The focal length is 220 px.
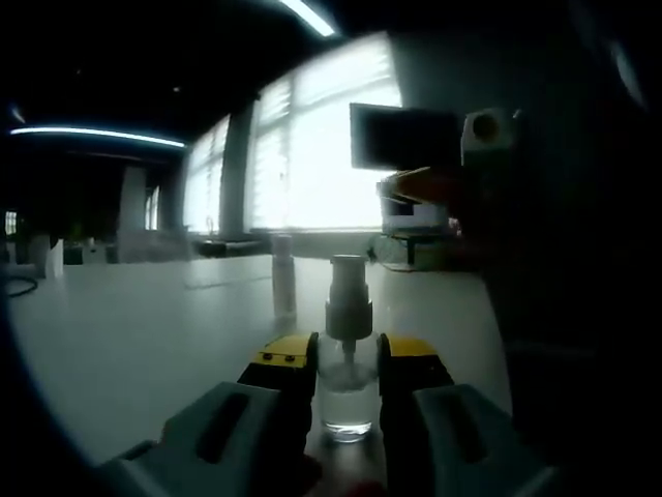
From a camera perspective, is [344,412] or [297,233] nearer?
[344,412]

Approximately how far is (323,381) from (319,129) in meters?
1.972

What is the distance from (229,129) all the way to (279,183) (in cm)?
160.5

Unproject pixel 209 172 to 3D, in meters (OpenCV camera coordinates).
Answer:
(-1.994, -1.061, 2.922)

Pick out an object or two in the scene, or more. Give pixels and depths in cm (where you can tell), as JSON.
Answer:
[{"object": "dark monitor", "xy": [403, 135], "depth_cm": 99.8}, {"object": "small clear pump bottle", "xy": [347, 385]}, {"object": "white table", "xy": [145, 342]}]

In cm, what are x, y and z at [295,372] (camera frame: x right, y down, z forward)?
(-1.6, 5.2, 7.4)

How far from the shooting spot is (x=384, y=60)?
54.59 inches

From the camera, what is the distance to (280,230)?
197.4cm

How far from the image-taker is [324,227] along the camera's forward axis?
5.669 feet

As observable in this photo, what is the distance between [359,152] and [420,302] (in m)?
0.817

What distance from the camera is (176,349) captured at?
16.7cm

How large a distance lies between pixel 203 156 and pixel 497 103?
4.008m

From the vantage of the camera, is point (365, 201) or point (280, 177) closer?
point (365, 201)

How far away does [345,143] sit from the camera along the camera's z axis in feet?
5.292

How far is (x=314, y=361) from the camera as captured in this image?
94mm

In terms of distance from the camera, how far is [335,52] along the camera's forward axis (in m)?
1.668

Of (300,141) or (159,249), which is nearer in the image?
(159,249)

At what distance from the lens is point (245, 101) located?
2.488m
